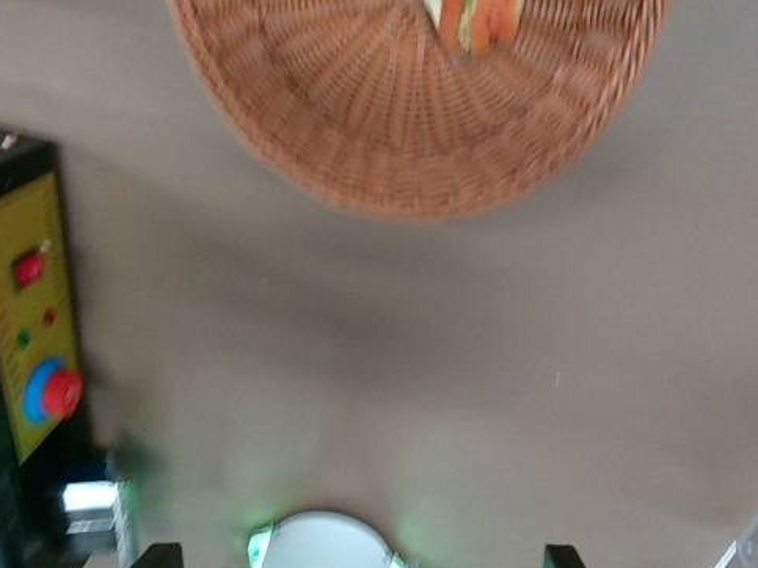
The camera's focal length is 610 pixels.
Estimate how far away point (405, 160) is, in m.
0.440
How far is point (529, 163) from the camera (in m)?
0.409
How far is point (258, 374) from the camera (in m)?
0.587
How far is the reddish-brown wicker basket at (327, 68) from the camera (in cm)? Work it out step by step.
Physical size: about 26.0 cm
Edge pixels: (214, 96), (625, 96)
Apparent size = 625 - 214 = 411 px
Depth = focal length * physical size / apparent size = 610 * 26.0 / 411 = 38.6 cm
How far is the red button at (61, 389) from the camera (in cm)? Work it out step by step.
Physical size: about 4.1 cm
Edge pixels: (61, 371), (61, 418)
Apparent size = 418 - 371 = 47 px
Depth = focal length * physical size / apparent size = 610 * 4.1 / 47 = 53.2 cm
